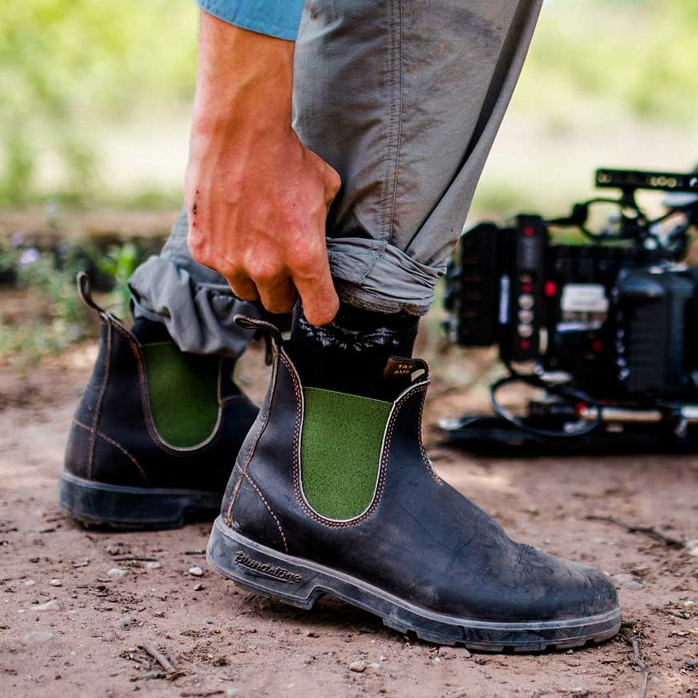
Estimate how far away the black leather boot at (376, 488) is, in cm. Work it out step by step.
Endpoints: (217, 571), (601, 573)
Physical size ≈ 27.4 cm
Apparent size = √((601 - 217)² + (573 - 571)²) = 384 px
Focal length ≈ 2550 px
Distance from the camera = focal length × physical size / apparent size = 2550 × 27.4 / 384 = 182.0 cm
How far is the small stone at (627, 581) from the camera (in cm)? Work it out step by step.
Endpoints: (611, 579), (643, 583)
Physical size ≈ 2.5 cm
Apparent size = √((643 - 611)² + (583 - 579)²) = 32 px
Distance from the camera = focal length × physical size / apparent size = 2550 × 2.5 / 32 = 199.2 cm
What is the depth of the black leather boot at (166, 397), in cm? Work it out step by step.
Endpoints: (84, 273), (84, 526)
Physical size ≈ 20.0 cm
Apparent size = 526 - 273 = 253 px
Distance from the camera = focal length × physical size / apparent size = 2550 × 20.0 / 253 = 201.6 cm
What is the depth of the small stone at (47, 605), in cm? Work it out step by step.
Endpoints: (31, 607), (59, 604)
Physical size ≈ 2.0 cm
Apparent size = √((59 - 31)² + (607 - 604)²) = 28 px
Distance from the camera = focal length × physical size / apparent size = 2550 × 2.0 / 28 = 182.1 cm
